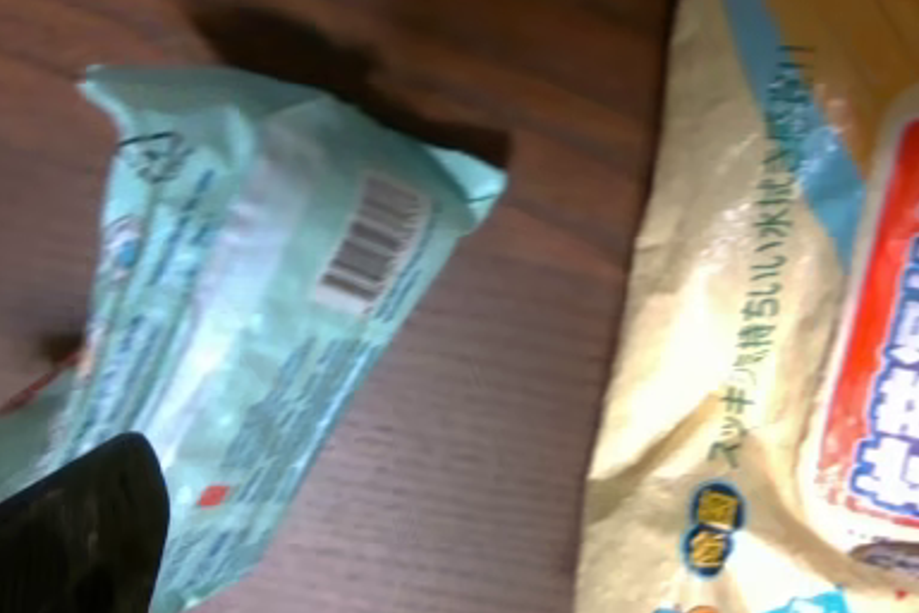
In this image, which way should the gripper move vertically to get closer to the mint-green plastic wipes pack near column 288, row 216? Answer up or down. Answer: Up
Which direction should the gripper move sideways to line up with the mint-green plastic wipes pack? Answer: Left
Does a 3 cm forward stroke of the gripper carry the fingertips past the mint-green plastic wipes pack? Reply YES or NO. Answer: NO
